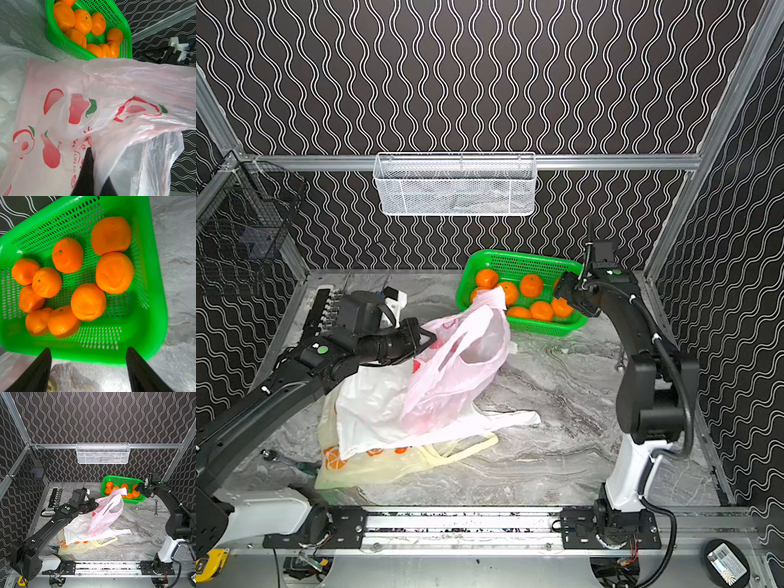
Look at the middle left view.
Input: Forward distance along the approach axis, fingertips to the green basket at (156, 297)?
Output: Roughly 5.9 centimeters.
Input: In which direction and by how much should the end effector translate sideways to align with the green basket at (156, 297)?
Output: Right by 8.4 centimeters.
